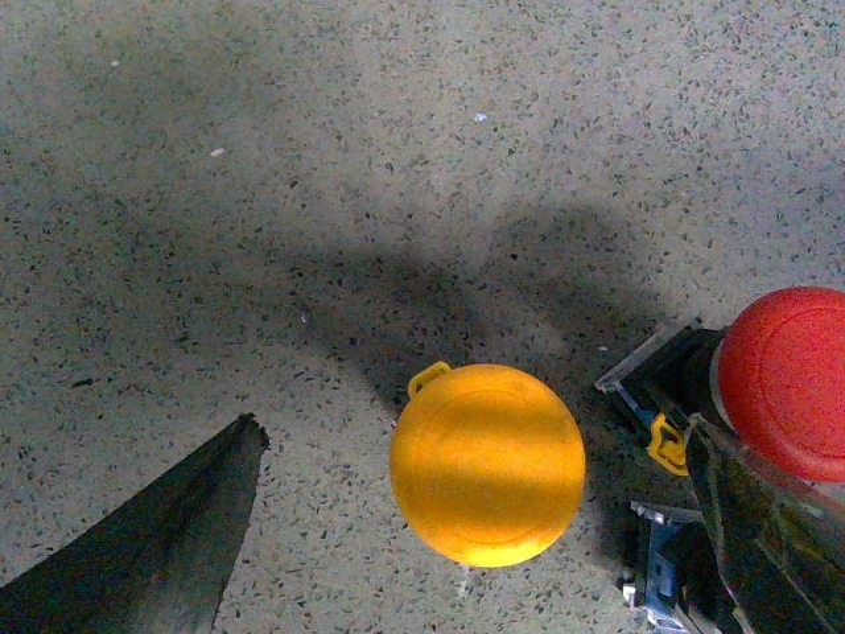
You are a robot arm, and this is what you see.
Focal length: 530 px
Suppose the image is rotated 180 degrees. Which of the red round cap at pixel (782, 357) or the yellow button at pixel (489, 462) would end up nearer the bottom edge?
The red round cap.
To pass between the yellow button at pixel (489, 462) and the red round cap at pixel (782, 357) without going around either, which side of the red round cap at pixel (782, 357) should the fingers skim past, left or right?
Left.
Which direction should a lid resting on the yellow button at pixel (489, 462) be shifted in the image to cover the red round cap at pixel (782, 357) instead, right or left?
Right.
